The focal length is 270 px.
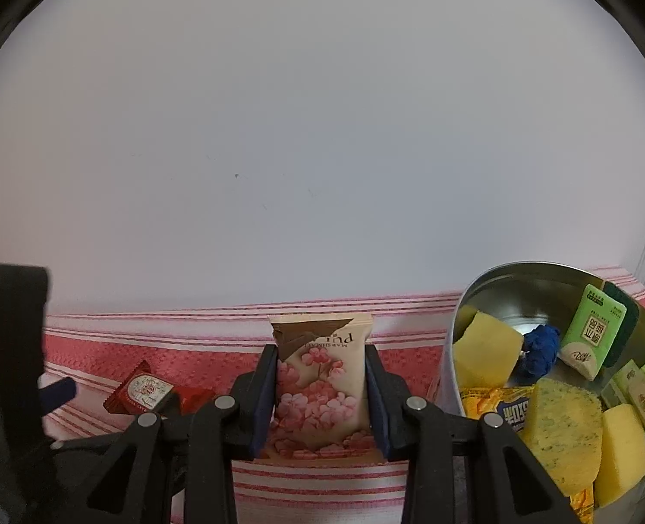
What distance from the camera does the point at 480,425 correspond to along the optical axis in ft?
0.196

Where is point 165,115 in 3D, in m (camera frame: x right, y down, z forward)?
(-0.175, -0.171, 0.232)

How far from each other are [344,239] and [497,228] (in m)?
0.204

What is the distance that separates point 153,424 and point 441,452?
0.082m

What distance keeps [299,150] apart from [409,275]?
7.84 inches

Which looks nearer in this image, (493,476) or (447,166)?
(493,476)

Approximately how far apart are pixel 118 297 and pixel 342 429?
0.446 m

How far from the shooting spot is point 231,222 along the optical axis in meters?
0.297

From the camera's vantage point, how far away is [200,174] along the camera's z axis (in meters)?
0.268

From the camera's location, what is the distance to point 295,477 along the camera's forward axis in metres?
0.136

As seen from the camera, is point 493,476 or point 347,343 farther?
point 347,343

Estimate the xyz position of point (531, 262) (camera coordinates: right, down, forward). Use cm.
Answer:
(23.3, -0.4, 23.0)

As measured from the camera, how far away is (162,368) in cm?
23.2

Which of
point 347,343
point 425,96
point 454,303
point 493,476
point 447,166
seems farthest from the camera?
point 454,303

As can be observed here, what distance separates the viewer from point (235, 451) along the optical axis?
0.058 m

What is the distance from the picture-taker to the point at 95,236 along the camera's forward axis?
0.982ft

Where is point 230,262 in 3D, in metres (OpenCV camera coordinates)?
(-0.116, 0.000, 0.321)

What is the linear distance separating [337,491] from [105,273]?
442 millimetres

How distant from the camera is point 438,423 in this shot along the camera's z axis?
0.201 feet

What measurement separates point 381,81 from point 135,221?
34.3 cm

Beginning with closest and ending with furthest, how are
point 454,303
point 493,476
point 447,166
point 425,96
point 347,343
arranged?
point 493,476 < point 347,343 < point 425,96 < point 447,166 < point 454,303

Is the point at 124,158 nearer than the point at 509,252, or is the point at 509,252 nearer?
the point at 124,158

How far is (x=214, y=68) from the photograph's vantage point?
0.691 ft
